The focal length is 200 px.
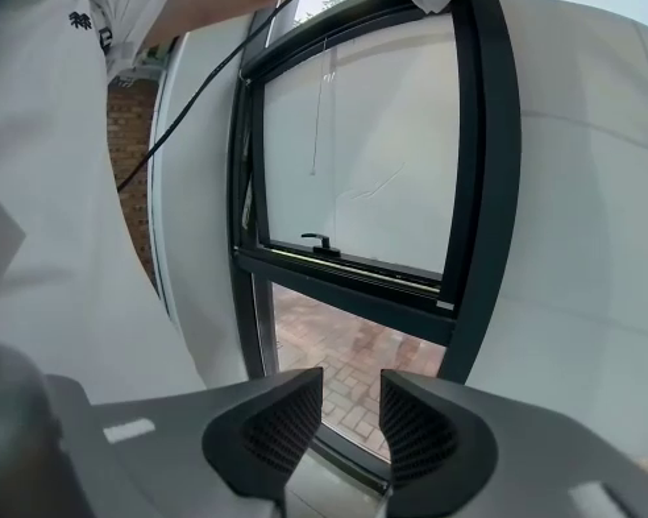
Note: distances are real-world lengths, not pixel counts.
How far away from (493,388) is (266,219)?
0.957m

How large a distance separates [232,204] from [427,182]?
696 mm

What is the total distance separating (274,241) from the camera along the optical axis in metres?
0.822

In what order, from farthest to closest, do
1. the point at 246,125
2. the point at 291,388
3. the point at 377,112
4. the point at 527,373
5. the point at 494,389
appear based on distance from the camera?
1. the point at 246,125
2. the point at 377,112
3. the point at 494,389
4. the point at 527,373
5. the point at 291,388

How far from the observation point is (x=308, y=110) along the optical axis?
0.581m

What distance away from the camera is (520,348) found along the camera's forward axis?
10.52 inches

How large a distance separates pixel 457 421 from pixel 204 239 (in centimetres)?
88.2

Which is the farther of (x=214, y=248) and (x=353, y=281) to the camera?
(x=214, y=248)

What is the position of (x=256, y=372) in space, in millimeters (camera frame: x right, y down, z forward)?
(-386, 608, 978)

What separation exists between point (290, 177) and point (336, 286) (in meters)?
0.449

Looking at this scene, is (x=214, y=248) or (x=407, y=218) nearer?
(x=407, y=218)

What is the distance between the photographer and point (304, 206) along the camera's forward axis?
0.682 meters

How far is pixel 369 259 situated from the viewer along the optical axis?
21.82 inches

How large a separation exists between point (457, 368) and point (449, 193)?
0.366 meters

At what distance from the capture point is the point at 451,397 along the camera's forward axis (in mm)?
53

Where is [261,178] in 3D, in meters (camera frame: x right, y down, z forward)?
(-0.259, -0.327, 0.787)

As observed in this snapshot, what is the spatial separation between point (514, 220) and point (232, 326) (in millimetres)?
1042

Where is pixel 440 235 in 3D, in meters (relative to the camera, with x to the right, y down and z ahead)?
(0.269, -0.059, 0.413)

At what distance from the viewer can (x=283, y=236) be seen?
794mm

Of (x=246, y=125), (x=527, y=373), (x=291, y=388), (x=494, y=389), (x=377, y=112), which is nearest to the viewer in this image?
(x=291, y=388)

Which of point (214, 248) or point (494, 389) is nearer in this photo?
point (494, 389)

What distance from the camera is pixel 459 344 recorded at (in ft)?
0.893

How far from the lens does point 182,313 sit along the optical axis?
71.5cm
